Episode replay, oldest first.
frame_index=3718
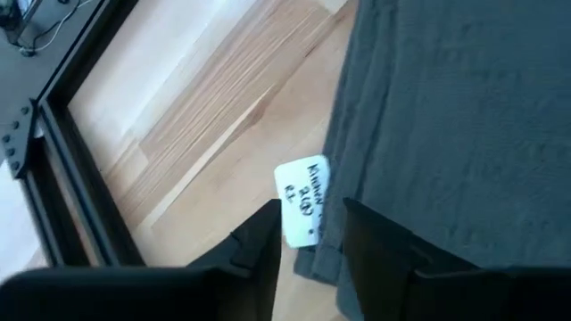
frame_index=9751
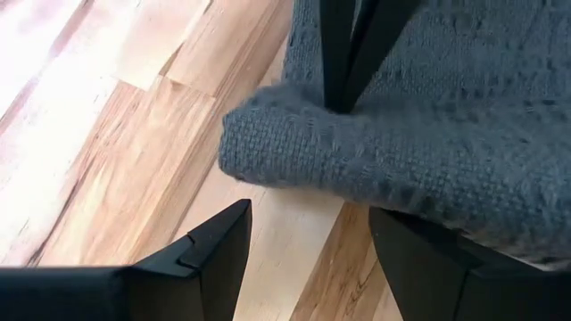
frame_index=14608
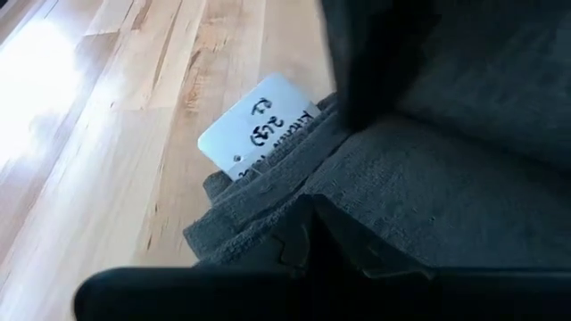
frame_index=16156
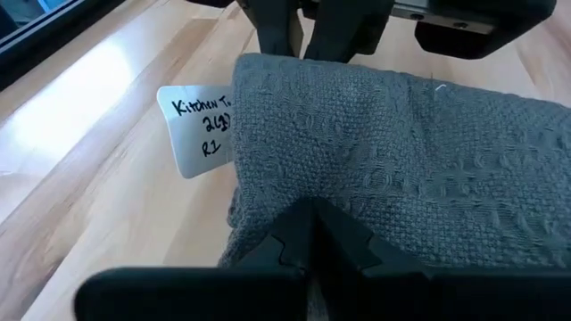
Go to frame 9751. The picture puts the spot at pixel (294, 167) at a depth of 94 mm.
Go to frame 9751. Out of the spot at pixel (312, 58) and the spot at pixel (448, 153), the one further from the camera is the spot at pixel (312, 58).
